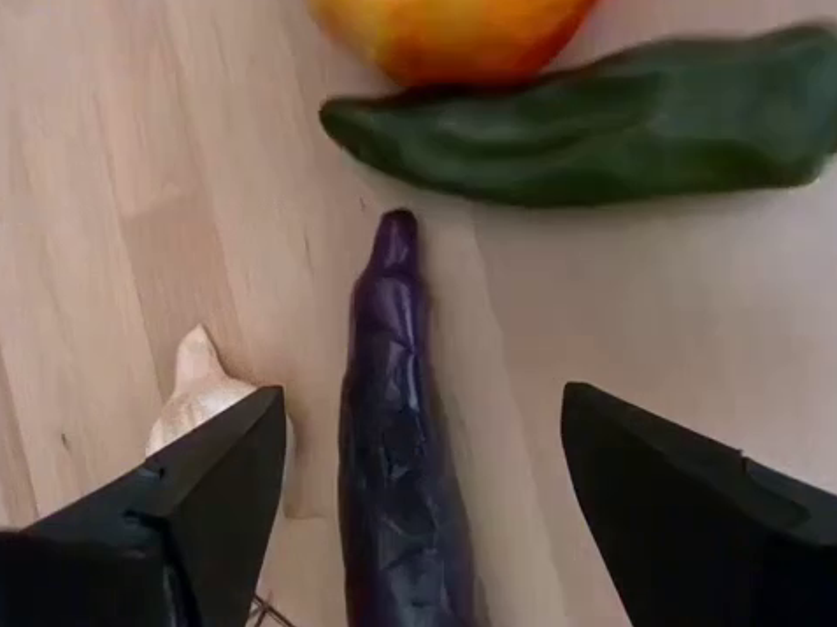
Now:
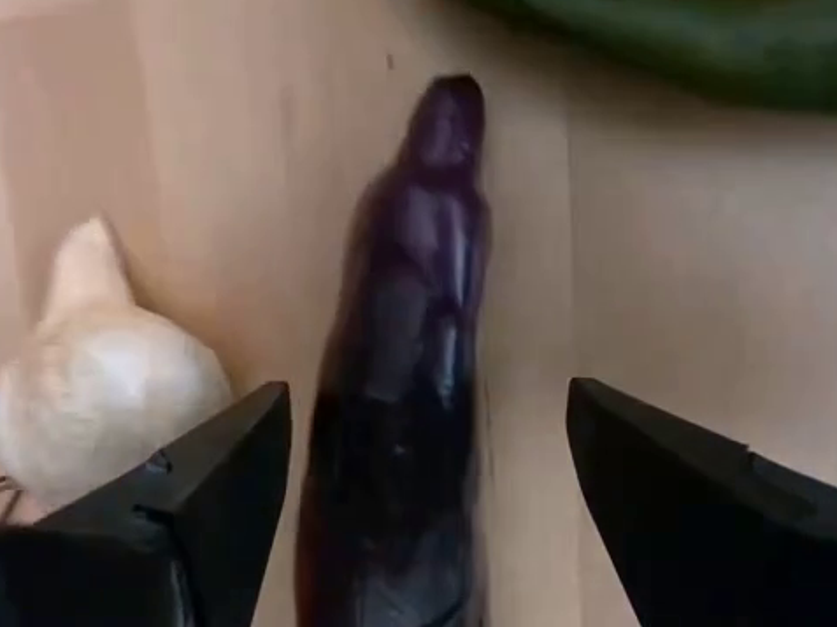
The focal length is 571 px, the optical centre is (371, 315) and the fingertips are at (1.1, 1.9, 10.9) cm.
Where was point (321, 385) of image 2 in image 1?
[341, 408]
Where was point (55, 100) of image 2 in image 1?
[168, 258]
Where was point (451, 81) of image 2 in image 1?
[393, 214]
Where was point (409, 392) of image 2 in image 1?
[390, 404]
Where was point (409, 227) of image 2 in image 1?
[378, 303]
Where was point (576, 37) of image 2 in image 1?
[455, 190]
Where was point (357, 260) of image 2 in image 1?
[352, 327]
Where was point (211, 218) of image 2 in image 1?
[268, 314]
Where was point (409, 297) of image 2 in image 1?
[384, 345]
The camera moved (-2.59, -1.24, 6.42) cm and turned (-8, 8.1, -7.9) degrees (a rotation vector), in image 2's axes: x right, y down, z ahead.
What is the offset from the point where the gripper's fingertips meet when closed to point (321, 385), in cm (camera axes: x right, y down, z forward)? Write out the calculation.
Match in image 1: (341, 408)
Lens distortion: small
Corrected for the turn = (341, 408) rotated by (8, -8.1, 7.9) degrees = (253, 318)
Shift in x = 253 - 321 = -68 px
Pixels from centre = 253 - 371 = -118 px
Depth = (focal length · move right - pixels from centre · move ahead) / shift = (571 · (-2.59) - (-118) · 6.42) / (-68) = (-1478.89 - (-757.56)) / (-68) = -721.33 / (-68) = 10.6 cm
Right of the camera = (x - centre x) · depth / focal length = (321 - 371) · 10.6 / 571 = -0.9 cm
Down from the camera = (y - centre y) · depth / focal length = (385 - 315) · 10.6 / 571 = 1.3 cm
Offset = (right, down, depth) - fingertips = (-0.9, 1.3, 10.6) - (1.1, 1.9, 10.9) = (-2.0, -0.6, -0.3) cm
Between the fingers? yes
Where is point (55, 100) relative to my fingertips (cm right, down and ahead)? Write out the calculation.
Match in image 1: (168, 258)
Lens distortion: small
Corrected for the turn = (168, 258) rotated by (8, -8.1, 7.9) degrees = (81, 133)
Shift in y = 133 - 100 = 33 px
Pixels from centre = 133 - 315 = -182 px
Depth = (focal length · move down - pixels from centre · move ahead) / shift = (571 · (-1.24) - (-182) · 6.42) / 33 = (-708.04 - (-1168.44)) / 33 = 460.4 / 33 = 14.0 cm
Right of the camera = (x - centre x) · depth / focal length = (55 - 371) · 14.0 / 571 = -7.7 cm
Down from the camera = (y - centre y) · depth / focal length = (100 - 315) · 14.0 / 571 = -5.3 cm
Offset = (right, down, depth) - fingertips = (-7.7, -5.3, 14.0) - (1.1, 1.9, 10.9) = (-8.8, -7.2, 3.1) cm
Between the fingers? no
